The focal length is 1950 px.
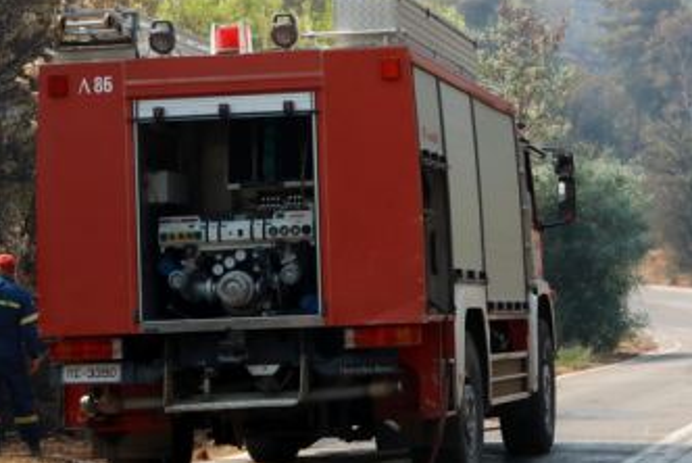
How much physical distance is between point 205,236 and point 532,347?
12.1 feet

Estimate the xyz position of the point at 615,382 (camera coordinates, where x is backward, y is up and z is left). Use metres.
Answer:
(-26.97, -2.10, -3.75)

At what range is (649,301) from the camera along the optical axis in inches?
2755

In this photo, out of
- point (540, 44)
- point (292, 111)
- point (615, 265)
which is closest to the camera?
point (292, 111)

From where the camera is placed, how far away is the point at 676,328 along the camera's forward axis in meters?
53.3

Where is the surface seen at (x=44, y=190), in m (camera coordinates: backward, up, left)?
(-12.02, 0.25, 1.83)

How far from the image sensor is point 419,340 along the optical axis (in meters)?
11.6

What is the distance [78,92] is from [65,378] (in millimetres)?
1746

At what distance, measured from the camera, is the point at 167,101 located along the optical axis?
1197cm

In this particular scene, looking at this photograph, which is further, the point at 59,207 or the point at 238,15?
the point at 238,15

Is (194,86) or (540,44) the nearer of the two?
(194,86)

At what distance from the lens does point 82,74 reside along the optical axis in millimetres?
12045

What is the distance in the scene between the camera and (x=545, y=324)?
51.9 ft

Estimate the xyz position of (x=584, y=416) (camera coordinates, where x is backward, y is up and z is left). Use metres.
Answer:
(-19.98, -1.90, -2.45)

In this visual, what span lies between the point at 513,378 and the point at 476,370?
1522 mm

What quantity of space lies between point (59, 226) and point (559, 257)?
1031 inches

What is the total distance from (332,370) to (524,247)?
11.8ft

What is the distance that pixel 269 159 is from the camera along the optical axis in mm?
12519

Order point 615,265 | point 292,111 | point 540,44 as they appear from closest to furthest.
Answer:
point 292,111, point 615,265, point 540,44

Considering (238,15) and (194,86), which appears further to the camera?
(238,15)

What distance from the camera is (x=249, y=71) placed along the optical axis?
11920 millimetres

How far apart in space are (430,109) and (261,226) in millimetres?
1286

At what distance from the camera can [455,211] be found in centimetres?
1265
